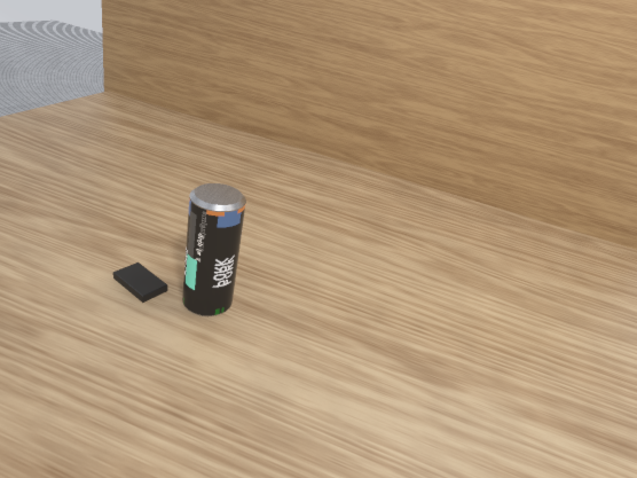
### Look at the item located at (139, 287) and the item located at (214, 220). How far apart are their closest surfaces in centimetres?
1.9 cm.

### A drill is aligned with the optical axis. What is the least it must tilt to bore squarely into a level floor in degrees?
60 degrees.

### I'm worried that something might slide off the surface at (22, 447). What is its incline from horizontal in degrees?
0 degrees.

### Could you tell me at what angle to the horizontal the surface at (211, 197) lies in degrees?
1 degree.

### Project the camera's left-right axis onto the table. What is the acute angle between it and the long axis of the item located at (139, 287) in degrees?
37 degrees.

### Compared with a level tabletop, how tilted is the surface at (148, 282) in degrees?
0 degrees.

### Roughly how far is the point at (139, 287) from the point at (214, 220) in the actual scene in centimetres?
13.5 cm.

